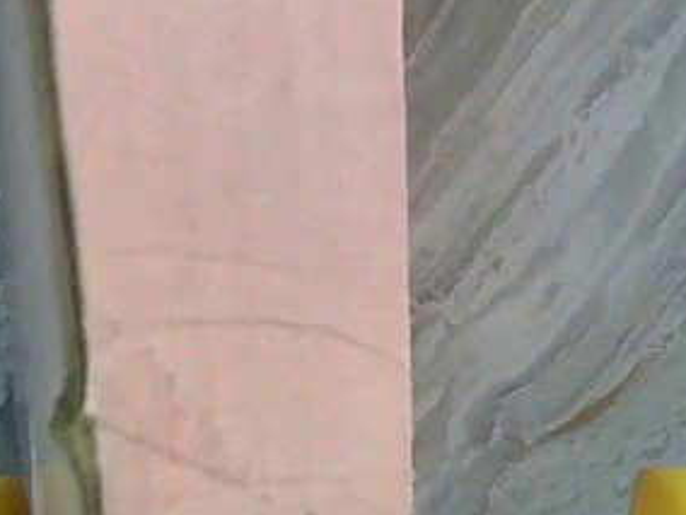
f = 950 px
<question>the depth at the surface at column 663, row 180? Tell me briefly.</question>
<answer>About 0.191m from the camera.</answer>
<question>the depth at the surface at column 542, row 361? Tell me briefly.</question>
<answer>About 0.197m from the camera.</answer>
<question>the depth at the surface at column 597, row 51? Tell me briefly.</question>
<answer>About 0.194m from the camera.</answer>
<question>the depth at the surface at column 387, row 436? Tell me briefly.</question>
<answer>About 0.079m from the camera.</answer>
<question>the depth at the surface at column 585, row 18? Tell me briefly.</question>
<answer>About 0.194m from the camera.</answer>
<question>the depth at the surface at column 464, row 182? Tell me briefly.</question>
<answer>About 0.200m from the camera.</answer>
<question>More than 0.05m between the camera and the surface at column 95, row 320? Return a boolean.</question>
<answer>true</answer>
